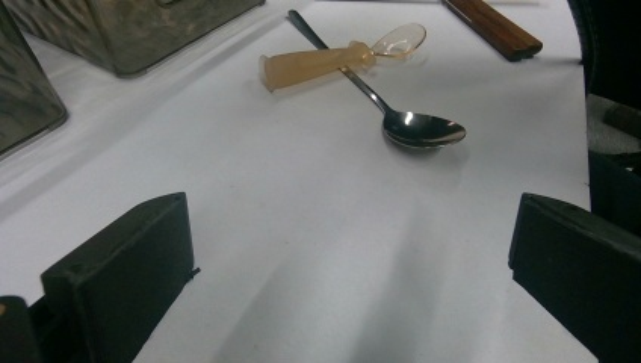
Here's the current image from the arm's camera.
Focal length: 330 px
Prompt: Please determine whether the metal spoon @ column 422, row 130 is closer to the camera than the amber plastic spoon @ column 333, row 62.
Response: Yes.

Prompt: Distance between the metal spoon @ column 422, row 130 and the amber plastic spoon @ column 333, row 62 please
(in inches) Use a full sentence.
Response: The distance of the metal spoon @ column 422, row 130 from the amber plastic spoon @ column 333, row 62 is about 3.2 inches.

Prompt: What's the range from the camera to the spot at pixel column 59, row 186, in inches? Use a full sentence.
Response: The spot at pixel column 59, row 186 has a depth from the camera of 5.7 inches.

Prompt: How far is the spot at pixel column 470, row 182 from where the picture was taken, in inches? Use a full sentence.
Response: Measured from the camera, the spot at pixel column 470, row 182 is 6.9 inches away.

Prompt: Which is further off, the spot at pixel column 218, row 309 or the spot at pixel column 80, row 156? Use a full sentence.
Response: When the spot at pixel column 218, row 309 and the spot at pixel column 80, row 156 are compared by camera distance, the farther is the spot at pixel column 80, row 156.

Prompt: How far back from the lens is the spot at pixel column 374, row 41, in inches? Use a full sentence.
Response: Measured from the camera, the spot at pixel column 374, row 41 is 10.2 inches away.

Prompt: Given the spot at pixel column 501, row 274 and the spot at pixel column 303, row 345, return the one closer to the camera. Use a full sentence.
Response: Between the spot at pixel column 501, row 274 and the spot at pixel column 303, row 345, the one closer to the camera is the spot at pixel column 303, row 345.

